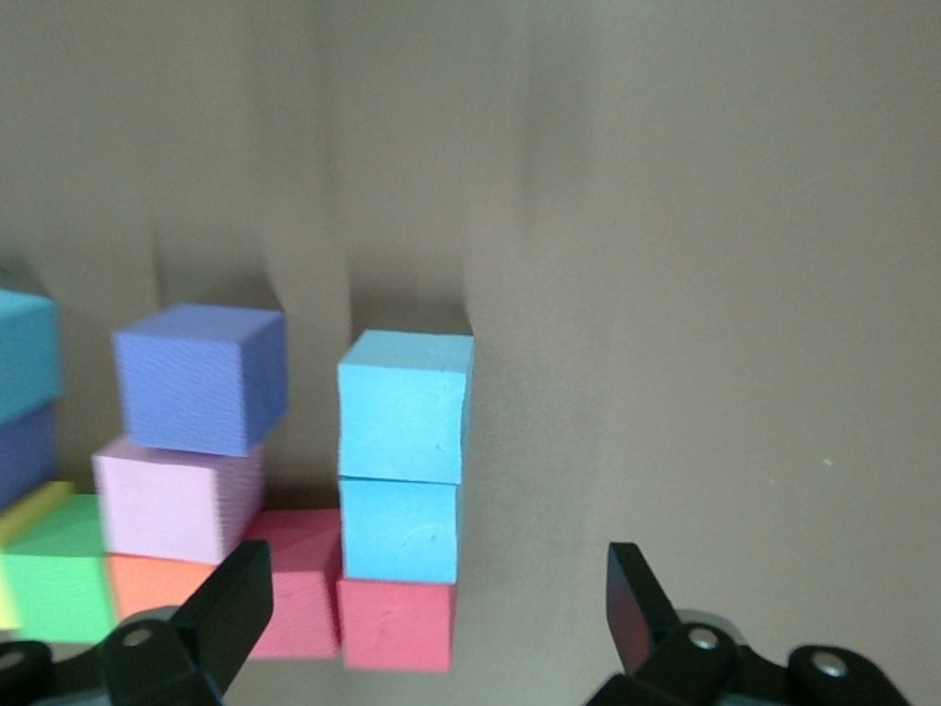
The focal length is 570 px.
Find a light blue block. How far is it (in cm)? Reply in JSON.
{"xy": [400, 522], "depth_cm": 28.5}
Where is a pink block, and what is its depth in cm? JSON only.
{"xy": [184, 506], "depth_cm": 29.4}
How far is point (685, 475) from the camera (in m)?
0.341
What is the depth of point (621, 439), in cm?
33.5
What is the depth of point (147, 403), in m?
0.275
